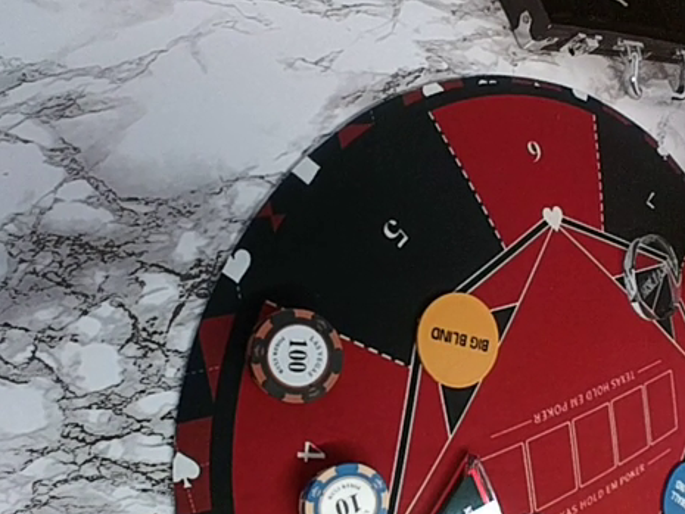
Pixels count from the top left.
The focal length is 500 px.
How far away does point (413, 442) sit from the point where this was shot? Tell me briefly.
Point (413, 442) is at a depth of 9.2 inches.

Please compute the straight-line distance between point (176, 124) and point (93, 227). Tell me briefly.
Point (93, 227) lies at a distance from point (176, 124) of about 2.5 inches.

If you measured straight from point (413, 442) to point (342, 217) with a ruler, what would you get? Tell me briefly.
The direct distance between point (413, 442) and point (342, 217) works out to 4.6 inches.

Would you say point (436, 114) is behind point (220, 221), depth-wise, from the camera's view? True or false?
True

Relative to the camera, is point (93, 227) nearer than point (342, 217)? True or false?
True

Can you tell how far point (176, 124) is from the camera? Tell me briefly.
The range from the camera to point (176, 124) is 9.0 inches.

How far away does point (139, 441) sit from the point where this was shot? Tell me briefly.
From the viewpoint of this photo, point (139, 441) is 7.8 inches away.

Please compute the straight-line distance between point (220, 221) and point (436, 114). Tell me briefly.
The segment joining point (220, 221) and point (436, 114) has a length of 5.4 inches.

